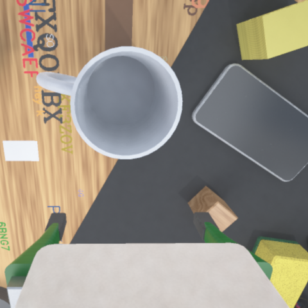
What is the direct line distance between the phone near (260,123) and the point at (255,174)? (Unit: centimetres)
6.8 centimetres
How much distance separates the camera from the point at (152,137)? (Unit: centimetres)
21.7 centimetres
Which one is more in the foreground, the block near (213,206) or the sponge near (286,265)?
The block
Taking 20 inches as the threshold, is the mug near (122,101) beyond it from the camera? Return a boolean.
False
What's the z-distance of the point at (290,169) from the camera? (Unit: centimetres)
34.1 centimetres
